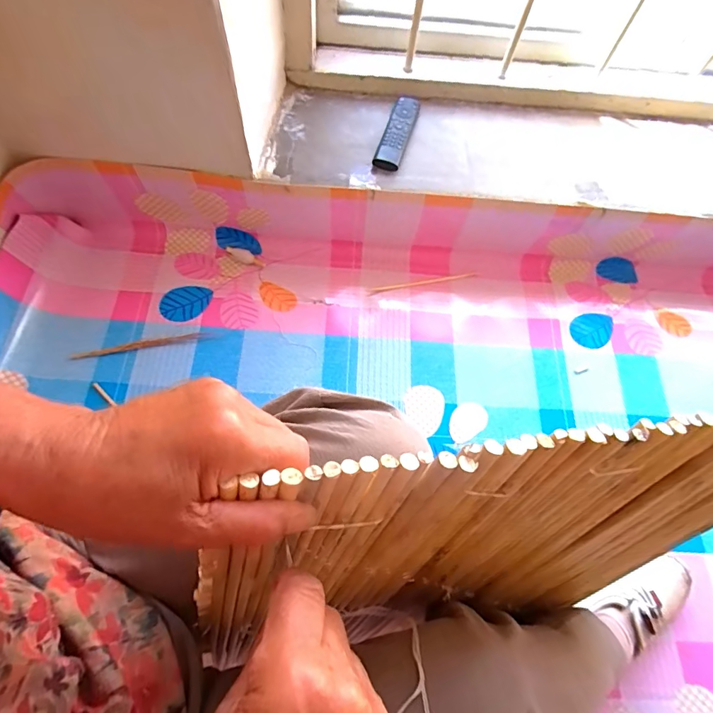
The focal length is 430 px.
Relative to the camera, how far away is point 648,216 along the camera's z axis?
68.3 cm

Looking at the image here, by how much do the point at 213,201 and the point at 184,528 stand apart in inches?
26.28

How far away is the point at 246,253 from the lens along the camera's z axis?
781 mm

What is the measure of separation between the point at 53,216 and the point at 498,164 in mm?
759

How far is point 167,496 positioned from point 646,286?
2.999ft

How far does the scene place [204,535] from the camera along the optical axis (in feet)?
0.57

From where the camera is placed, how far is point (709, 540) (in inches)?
24.62

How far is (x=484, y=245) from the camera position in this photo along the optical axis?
2.522ft

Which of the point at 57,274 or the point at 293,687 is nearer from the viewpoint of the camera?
the point at 293,687

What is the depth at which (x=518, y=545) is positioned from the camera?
0.33 m

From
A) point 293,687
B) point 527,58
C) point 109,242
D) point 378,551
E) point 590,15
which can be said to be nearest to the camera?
point 293,687

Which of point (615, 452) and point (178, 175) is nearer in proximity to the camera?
point (615, 452)

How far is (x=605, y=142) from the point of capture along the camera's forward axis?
73.3 centimetres

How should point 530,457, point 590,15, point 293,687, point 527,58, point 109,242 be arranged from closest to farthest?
point 293,687 → point 530,457 → point 590,15 → point 527,58 → point 109,242

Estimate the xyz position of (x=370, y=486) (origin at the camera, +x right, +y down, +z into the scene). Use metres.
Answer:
(0.007, 0.062, 0.204)

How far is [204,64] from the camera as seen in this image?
519 millimetres

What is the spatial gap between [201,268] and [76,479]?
2.216 ft

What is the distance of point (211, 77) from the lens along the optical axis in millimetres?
531

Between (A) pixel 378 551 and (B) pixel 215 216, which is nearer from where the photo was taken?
(A) pixel 378 551

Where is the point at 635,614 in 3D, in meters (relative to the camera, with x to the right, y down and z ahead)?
(0.332, 0.307, 0.509)

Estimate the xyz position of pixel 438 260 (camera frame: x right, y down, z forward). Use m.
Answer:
(0.153, -0.178, 0.794)

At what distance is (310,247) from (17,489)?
0.69m

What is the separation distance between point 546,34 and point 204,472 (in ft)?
2.74
